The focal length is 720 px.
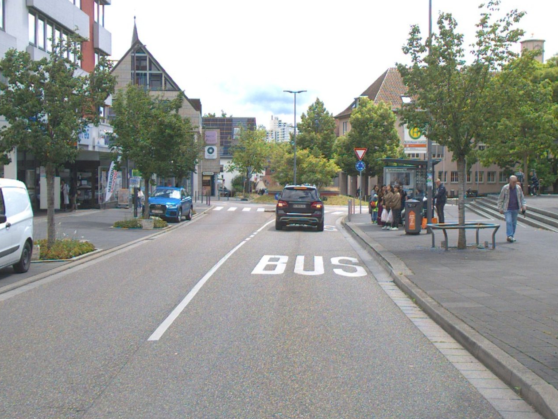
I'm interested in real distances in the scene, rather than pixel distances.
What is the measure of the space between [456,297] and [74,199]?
31.0m

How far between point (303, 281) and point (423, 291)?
8.70 ft

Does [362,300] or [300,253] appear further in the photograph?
[300,253]

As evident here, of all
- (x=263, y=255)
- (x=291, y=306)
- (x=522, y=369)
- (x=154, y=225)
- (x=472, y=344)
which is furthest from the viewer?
(x=154, y=225)

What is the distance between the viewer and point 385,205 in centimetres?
2601

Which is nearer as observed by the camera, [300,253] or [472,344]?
[472,344]

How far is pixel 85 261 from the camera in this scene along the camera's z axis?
53.2 feet

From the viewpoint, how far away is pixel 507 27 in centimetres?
1587

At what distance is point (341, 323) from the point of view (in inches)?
337

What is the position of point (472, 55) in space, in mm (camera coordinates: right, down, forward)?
(4647, -3520, 17045)

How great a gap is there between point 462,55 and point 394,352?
11.7 m

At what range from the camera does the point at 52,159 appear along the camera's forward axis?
56.4ft

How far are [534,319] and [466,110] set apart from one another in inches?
374

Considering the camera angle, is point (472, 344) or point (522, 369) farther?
point (472, 344)

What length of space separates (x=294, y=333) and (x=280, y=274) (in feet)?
19.1

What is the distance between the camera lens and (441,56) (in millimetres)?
16024

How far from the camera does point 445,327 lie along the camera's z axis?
8.44 metres

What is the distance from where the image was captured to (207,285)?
468 inches

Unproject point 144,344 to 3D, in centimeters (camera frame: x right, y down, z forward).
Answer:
(-139, 133, 742)

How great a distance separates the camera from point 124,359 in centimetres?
678

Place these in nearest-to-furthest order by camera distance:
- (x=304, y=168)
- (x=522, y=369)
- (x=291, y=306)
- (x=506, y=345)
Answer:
(x=522, y=369)
(x=506, y=345)
(x=291, y=306)
(x=304, y=168)

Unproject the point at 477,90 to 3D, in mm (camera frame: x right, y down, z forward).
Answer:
(4615, -2649, 16555)

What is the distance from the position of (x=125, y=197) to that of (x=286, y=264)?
31.2 meters
